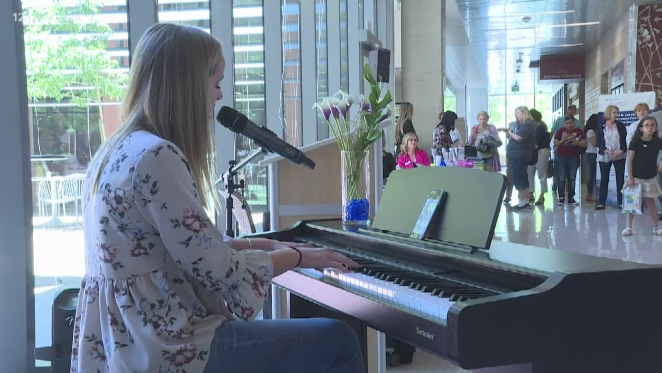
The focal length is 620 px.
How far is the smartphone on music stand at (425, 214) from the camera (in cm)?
193.8
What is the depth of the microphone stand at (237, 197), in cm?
248.6
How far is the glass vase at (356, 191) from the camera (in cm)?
255.3
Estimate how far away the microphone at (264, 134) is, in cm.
210.0
